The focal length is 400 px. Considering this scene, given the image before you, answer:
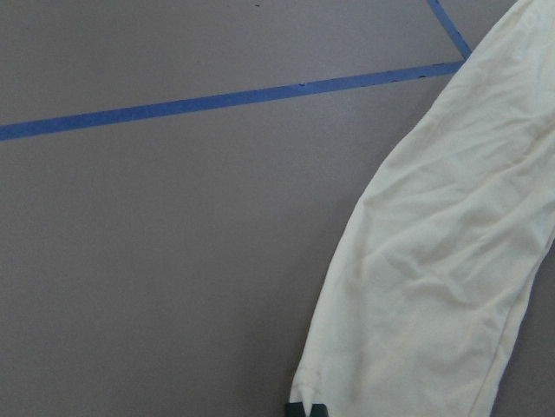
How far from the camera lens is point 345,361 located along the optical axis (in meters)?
0.189

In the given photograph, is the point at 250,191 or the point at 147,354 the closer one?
the point at 147,354

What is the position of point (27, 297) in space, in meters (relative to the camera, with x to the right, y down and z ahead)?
(-0.115, 0.040, 0.184)

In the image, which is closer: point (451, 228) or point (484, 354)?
point (484, 354)

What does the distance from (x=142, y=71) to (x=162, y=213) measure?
98 millimetres

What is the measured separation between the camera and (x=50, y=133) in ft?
0.727

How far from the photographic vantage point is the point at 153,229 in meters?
0.206

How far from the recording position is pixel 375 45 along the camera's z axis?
0.289m

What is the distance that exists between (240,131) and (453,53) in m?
0.177

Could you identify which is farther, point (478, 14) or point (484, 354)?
point (478, 14)

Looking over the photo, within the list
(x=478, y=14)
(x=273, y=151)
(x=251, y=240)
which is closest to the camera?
(x=251, y=240)

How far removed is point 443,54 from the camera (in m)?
0.296

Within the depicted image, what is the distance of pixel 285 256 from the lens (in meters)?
0.210

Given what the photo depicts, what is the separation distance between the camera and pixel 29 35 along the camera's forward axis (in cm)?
24.9

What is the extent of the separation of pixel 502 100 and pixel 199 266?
231mm

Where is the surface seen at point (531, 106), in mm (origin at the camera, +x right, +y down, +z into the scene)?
(174, -72, 276)

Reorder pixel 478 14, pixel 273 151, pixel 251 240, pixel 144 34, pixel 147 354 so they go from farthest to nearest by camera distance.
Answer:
pixel 478 14
pixel 144 34
pixel 273 151
pixel 251 240
pixel 147 354

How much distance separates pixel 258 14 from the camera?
0.286m

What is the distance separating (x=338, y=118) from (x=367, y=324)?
12.8cm

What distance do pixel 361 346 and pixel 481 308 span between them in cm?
6.9

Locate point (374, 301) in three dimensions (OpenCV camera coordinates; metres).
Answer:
(0.048, 0.045, 0.203)

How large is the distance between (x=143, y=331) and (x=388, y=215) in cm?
14.0

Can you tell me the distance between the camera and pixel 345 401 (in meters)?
0.182
